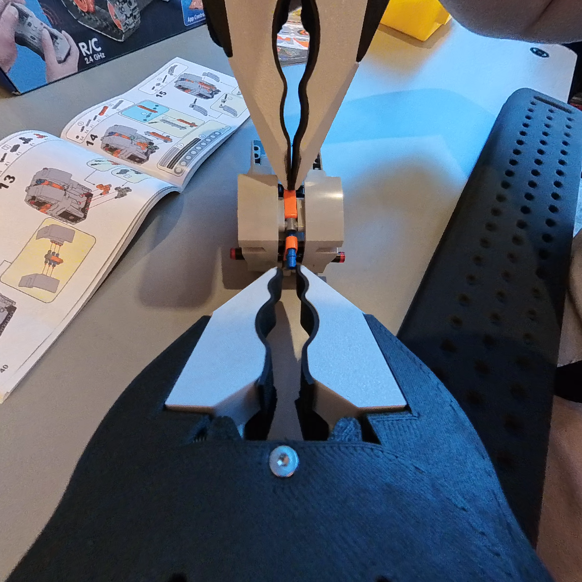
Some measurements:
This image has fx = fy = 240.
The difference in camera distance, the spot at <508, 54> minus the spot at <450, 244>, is twenty-two centimetres.
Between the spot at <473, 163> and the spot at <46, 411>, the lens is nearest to the spot at <46, 411>.
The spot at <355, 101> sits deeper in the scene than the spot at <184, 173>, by nine centimetres.
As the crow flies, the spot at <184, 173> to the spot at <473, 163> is thirty-one centimetres.
